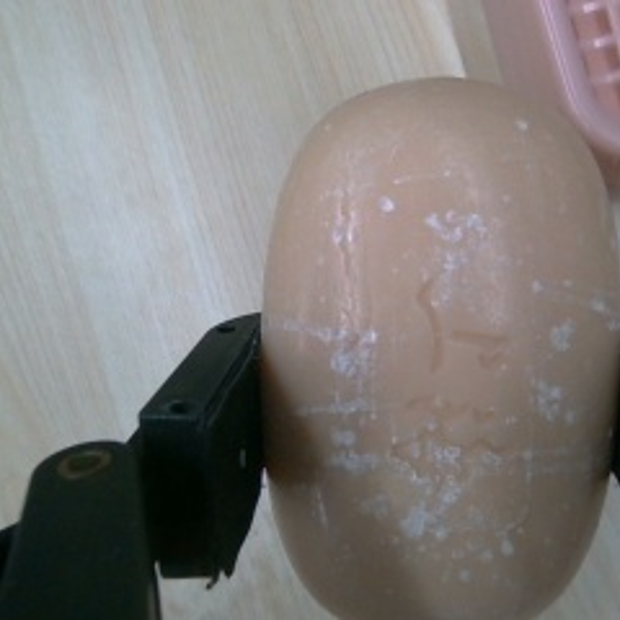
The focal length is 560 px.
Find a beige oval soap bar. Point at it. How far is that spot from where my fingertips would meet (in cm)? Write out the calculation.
Where the fingertips would meet: pixel (423, 342), depth ≈ 11.2 cm
Beige oval soap bar: pixel (443, 324), depth ≈ 6.9 cm
Forward = object depth - fingertip depth = 6.9 - 11.2 = -4.3 cm
Right of the fingertips ≈ -0.1 cm
Down from the fingertips ≈ -0.5 cm
Distance = √(forward² + right² + down²) = √((-4.3)² + (-0.1)² + (-0.5)²) = 4.3 cm
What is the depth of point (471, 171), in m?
0.070
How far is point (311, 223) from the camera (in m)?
0.073
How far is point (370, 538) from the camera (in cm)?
7.3
